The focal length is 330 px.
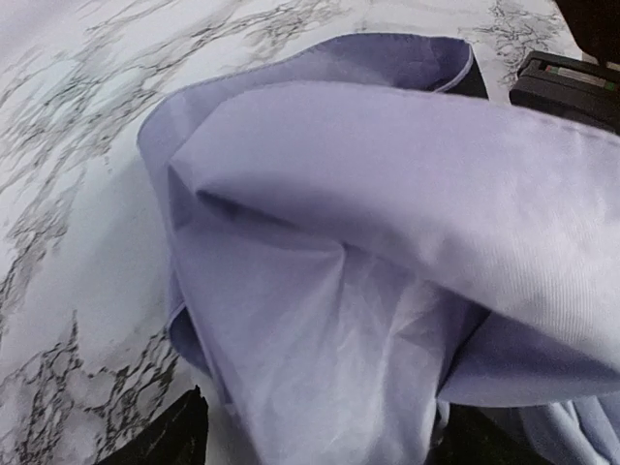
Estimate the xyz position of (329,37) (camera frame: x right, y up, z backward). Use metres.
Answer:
(0.008, 0.122, -0.172)

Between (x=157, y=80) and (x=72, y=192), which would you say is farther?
(x=157, y=80)

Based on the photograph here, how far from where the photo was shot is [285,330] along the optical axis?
0.084m

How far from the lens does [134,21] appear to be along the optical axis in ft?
0.614

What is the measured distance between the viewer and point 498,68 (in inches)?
6.73

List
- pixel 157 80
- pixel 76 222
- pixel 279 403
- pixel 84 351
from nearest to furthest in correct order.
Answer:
pixel 279 403 → pixel 84 351 → pixel 76 222 → pixel 157 80

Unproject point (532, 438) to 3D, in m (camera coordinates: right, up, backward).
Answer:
(0.083, -0.076, -0.090)

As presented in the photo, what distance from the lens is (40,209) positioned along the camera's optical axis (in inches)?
4.90

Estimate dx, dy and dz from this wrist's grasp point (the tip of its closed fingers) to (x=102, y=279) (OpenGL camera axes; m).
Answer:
(-0.088, 0.037, -0.020)

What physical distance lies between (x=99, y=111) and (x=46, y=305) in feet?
0.360

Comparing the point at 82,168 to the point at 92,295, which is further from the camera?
the point at 82,168

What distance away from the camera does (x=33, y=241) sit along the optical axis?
0.118 meters

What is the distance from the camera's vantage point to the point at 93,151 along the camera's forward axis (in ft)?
0.450

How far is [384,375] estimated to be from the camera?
0.085 m

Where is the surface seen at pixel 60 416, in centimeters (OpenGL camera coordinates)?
(-10.3, -7.1, -9.0)

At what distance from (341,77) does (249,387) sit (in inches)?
5.45

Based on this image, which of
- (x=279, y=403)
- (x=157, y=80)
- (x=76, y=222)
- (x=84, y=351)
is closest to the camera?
(x=279, y=403)

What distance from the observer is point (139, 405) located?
96mm

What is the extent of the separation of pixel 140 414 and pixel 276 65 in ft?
0.541

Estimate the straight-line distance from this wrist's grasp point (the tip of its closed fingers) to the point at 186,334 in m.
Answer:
0.052

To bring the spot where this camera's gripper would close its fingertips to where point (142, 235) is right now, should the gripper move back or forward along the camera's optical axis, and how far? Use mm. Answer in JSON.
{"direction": "forward", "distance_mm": 28}

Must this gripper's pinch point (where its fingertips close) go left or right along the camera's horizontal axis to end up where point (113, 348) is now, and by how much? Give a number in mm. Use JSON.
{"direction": "left", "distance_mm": 78}

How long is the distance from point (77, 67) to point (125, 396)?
8.60 inches

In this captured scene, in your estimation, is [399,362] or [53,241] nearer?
[399,362]

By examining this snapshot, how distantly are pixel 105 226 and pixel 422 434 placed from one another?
0.144 m

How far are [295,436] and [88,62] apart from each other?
25.3 cm

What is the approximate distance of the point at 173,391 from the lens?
0.099m
